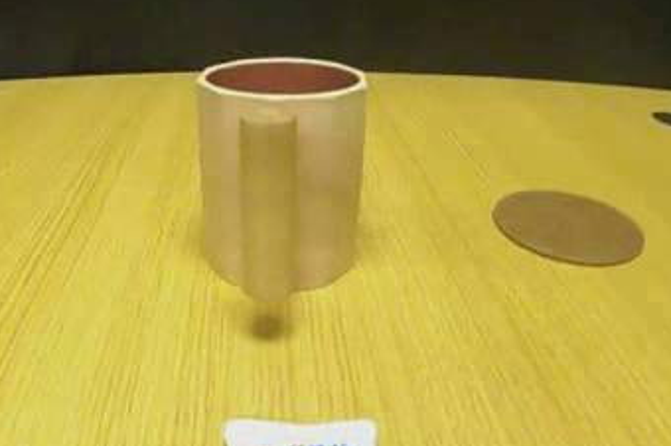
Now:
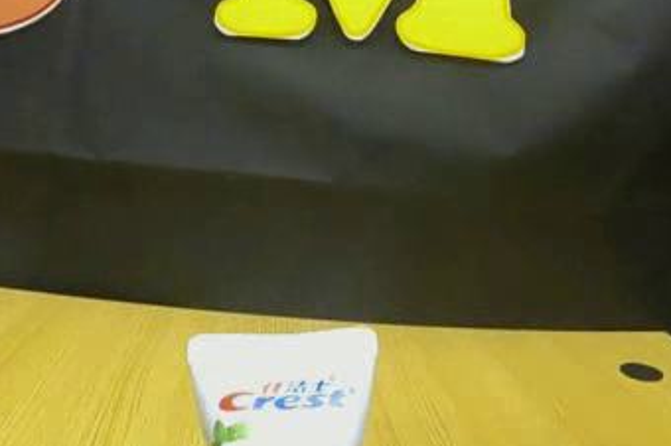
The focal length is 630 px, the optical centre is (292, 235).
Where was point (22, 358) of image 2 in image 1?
[11, 132]
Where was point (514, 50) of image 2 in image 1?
out of view
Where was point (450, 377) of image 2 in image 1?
[472, 112]
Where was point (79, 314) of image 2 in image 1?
[73, 93]
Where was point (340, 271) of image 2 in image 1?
[345, 26]
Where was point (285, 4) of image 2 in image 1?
out of view
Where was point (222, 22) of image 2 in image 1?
out of view
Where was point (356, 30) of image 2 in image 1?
out of view
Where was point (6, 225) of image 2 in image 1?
out of view
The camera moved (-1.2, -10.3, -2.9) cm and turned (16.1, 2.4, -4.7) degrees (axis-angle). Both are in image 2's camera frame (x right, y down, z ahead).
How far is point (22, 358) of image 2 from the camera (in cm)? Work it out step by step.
Match in image 1: (11, 132)
Lens distortion: too large to triangulate
Depth by eye ≈ 50.6 cm
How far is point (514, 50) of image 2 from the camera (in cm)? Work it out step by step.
Match in image 1: out of view, so can't triangulate
Depth by eye ≈ 63.2 cm
